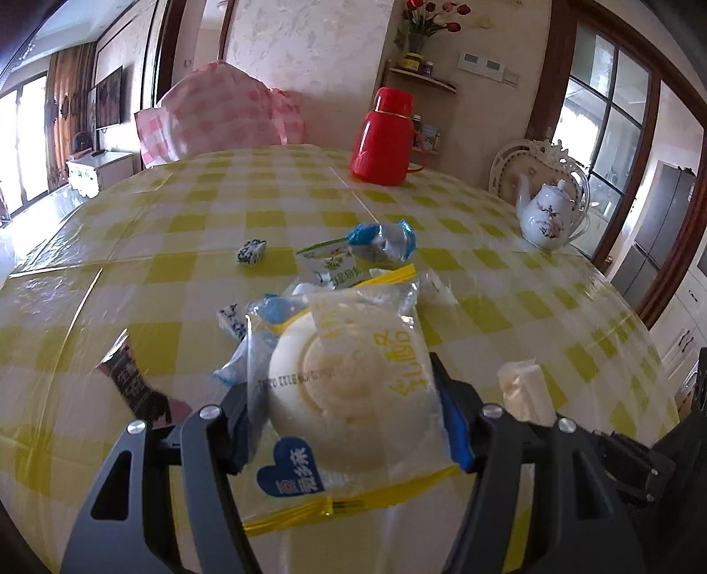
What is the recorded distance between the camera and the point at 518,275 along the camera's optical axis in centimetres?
38.5

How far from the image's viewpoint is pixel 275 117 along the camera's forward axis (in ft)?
3.50

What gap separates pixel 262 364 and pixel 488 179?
150.0cm

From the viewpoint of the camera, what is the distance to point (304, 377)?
85 millimetres

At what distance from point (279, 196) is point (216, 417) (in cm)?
43.1

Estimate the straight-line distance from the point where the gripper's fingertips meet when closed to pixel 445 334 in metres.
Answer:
0.15

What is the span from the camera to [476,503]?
0.144 feet

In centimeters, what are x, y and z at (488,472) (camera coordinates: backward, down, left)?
(-5.1, 4.6, -3.5)

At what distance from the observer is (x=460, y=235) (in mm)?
454

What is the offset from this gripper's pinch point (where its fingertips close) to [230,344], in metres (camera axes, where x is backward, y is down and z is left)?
(-0.065, 0.008, 0.096)

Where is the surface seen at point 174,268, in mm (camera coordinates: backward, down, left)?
(-250, -24, 194)

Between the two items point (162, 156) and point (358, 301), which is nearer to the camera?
point (358, 301)

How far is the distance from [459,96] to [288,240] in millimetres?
1327

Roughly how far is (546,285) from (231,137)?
45.57 inches

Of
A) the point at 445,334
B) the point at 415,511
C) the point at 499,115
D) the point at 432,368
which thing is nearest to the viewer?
the point at 432,368

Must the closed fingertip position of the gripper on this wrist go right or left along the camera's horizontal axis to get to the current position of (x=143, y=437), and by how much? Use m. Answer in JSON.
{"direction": "left", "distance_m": 0.064}

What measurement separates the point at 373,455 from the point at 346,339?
41mm

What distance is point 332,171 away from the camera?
0.62 meters

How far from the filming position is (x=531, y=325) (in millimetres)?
288

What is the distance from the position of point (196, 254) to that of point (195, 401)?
0.18 metres

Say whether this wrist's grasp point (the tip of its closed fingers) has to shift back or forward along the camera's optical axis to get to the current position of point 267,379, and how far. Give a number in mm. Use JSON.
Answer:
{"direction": "back", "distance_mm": 43}

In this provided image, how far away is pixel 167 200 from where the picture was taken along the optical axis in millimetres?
378

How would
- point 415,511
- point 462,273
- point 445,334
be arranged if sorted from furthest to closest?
point 462,273 → point 445,334 → point 415,511

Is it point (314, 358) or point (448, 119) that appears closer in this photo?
point (314, 358)

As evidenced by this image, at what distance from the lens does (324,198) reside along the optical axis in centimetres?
46.6

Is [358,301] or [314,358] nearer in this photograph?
[314,358]

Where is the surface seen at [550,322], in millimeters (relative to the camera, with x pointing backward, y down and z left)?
(-303, 45, -275)
